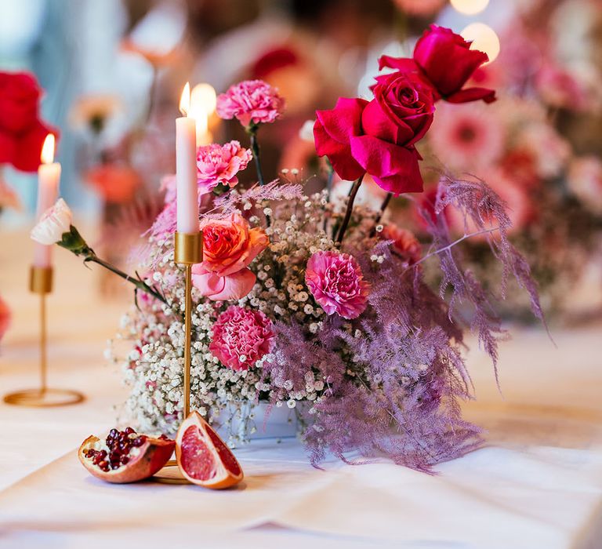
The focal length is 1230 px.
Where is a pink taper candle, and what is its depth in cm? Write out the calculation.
Pixel: (186, 167)
Edge pixels: (186, 82), (188, 231)
Size in the image = sqrt((188 - 186)**2 + (231 - 82)**2) = 149 px
True size ~ 13.5 cm
Distance = focal length * true size / size in the image = 1230 * 13.5 / 149 = 111.4 cm
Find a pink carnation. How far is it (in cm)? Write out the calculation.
Pixel: (337, 283)
Edge pixels: (313, 254), (360, 314)
Size in the image = sqrt((360 - 313)**2 + (314 - 254)**2) = 76 px
True size ~ 7.2 cm
Distance = focal length * true size / size in the image = 1230 * 7.2 / 76 = 116.5 cm
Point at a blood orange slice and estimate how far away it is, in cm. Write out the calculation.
Pixel: (205, 455)
Edge pixels: (182, 423), (228, 487)
Size in the image = sqrt((228 - 182)**2 + (487 - 423)**2) = 79 px
True size ~ 7.0 cm
Distance = focal length * true size / size in the image = 1230 * 7.0 / 79 = 109.0 cm
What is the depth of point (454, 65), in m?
1.26
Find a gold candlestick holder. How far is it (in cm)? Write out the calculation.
Pixel: (186, 258)
Edge pixels: (177, 481), (191, 234)
Size in the image = sqrt((191 - 177)**2 + (481 - 234)**2) = 247 px
True size ~ 22.3 cm
Distance = focal length * true size / size in the image = 1230 * 22.3 / 247 = 111.0 cm
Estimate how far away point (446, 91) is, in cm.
128.4
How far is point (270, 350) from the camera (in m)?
1.19
